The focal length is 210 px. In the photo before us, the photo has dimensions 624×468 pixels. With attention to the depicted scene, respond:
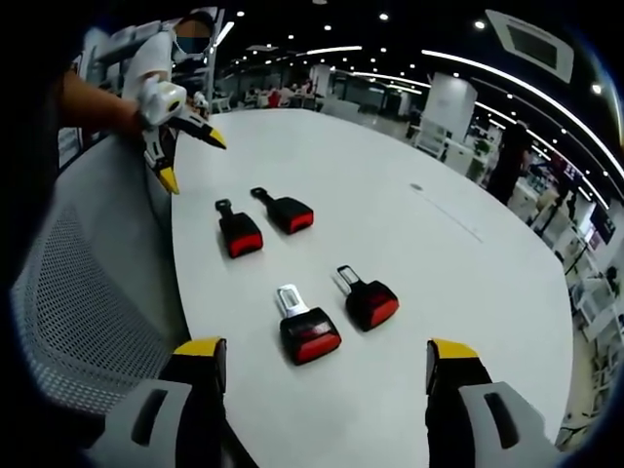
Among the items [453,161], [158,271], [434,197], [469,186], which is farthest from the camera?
[453,161]

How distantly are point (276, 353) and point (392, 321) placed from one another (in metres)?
0.143

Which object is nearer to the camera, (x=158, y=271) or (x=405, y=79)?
(x=158, y=271)

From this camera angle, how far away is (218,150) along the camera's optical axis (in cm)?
58.6

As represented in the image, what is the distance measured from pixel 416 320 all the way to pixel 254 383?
0.208m

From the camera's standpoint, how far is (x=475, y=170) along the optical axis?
2004 mm

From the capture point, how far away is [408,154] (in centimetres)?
87.3

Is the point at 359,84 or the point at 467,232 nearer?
the point at 467,232

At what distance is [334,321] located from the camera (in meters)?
0.225

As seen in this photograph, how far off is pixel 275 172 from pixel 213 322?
395mm

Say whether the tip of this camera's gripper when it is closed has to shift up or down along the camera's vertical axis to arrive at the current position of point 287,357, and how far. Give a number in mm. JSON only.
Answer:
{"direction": "down", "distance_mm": 56}

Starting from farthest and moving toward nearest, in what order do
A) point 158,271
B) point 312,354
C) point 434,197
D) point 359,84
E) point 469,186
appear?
point 359,84, point 469,186, point 434,197, point 158,271, point 312,354

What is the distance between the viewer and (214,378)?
67mm

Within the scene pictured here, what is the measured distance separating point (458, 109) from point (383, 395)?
207.69 inches

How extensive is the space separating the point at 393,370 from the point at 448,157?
288.1cm

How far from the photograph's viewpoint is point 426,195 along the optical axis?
53.4 cm

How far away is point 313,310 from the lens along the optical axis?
0.699 feet

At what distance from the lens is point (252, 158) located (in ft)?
1.807

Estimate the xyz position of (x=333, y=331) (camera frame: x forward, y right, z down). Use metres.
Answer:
(0.195, 0.015, 0.090)

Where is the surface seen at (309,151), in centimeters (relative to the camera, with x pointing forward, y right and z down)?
(64.7, -3.0, -30.1)

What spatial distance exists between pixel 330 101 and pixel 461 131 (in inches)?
146.12

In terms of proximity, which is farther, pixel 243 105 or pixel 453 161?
pixel 243 105

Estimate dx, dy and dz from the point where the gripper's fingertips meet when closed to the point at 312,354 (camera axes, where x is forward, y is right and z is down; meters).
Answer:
(0.056, -0.010, 0.048)

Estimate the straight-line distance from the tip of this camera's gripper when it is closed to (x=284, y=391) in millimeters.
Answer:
95

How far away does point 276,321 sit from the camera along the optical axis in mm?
215

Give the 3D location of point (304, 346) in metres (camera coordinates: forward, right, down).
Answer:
(0.178, -0.013, 0.099)

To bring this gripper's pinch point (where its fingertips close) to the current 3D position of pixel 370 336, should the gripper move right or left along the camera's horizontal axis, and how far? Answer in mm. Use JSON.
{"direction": "right", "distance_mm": 56}
